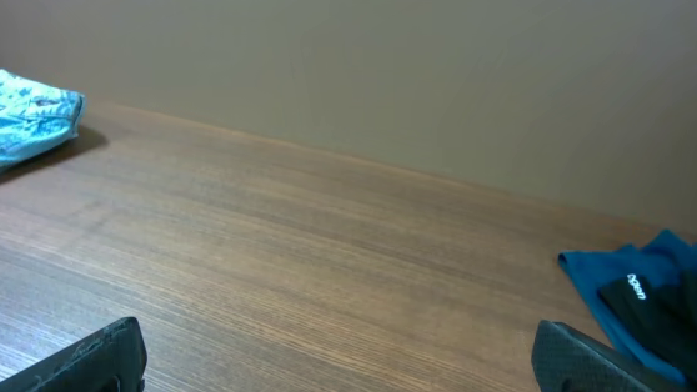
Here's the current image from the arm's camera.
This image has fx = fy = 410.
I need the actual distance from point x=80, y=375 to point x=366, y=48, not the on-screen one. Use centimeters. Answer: around 55.8cm
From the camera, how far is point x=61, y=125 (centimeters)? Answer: around 54.6cm
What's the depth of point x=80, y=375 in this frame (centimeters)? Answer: around 7.2cm
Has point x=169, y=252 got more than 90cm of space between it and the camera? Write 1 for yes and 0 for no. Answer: 0
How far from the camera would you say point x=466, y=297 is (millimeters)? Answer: around 392mm
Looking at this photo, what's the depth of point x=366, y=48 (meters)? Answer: around 0.569m
